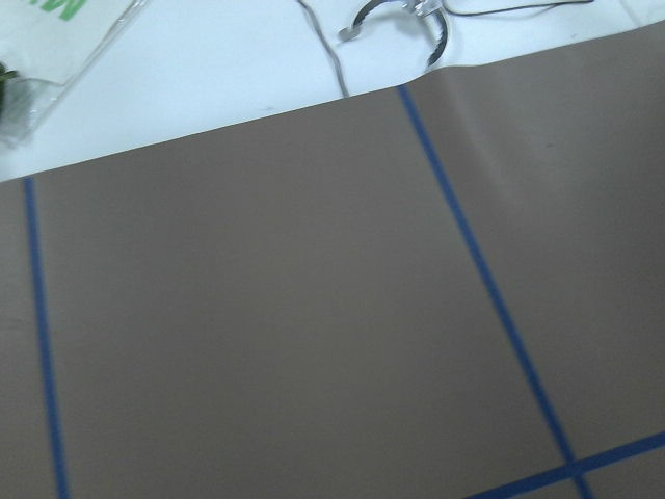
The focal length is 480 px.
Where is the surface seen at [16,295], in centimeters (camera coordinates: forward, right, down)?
(42.4, -27.9, 3.8)

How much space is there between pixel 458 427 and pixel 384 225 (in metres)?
0.19

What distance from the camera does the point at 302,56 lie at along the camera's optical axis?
543 millimetres

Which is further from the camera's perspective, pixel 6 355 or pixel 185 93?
pixel 185 93

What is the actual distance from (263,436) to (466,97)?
15.21 inches

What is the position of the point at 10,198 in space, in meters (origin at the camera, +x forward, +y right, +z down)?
(0.456, -0.305, -0.051)

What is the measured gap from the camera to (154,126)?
0.51 m

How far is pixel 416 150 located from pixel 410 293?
0.15 m

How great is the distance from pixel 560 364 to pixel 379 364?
0.15m

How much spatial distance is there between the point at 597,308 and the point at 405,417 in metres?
0.20

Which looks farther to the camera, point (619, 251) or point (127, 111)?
point (127, 111)

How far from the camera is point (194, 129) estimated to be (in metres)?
0.51

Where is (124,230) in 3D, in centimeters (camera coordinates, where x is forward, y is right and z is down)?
(44.7, -19.3, -2.0)

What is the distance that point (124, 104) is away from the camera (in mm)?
521

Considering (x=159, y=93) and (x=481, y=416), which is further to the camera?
(x=159, y=93)

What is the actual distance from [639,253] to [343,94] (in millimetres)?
333

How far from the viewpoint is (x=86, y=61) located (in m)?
0.54

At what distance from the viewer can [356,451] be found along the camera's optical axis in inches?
15.05

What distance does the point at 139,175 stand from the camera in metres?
0.47

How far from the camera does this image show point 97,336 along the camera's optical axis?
41.3 centimetres

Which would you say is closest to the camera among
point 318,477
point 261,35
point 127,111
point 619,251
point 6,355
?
point 318,477

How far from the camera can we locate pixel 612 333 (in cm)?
42.0

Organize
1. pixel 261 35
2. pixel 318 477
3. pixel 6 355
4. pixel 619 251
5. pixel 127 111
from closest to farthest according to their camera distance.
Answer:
1. pixel 318 477
2. pixel 6 355
3. pixel 619 251
4. pixel 127 111
5. pixel 261 35
